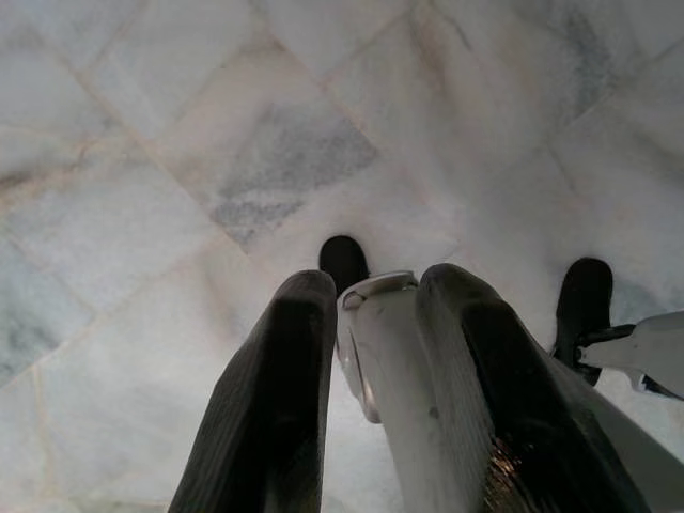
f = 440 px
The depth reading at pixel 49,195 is 647 millimetres.
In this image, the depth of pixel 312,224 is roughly 645 millimetres.
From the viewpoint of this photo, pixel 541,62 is 641 millimetres away.
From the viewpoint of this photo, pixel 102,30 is 637 millimetres away.
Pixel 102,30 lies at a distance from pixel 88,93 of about 95 millimetres.
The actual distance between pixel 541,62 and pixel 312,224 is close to 416 millimetres.
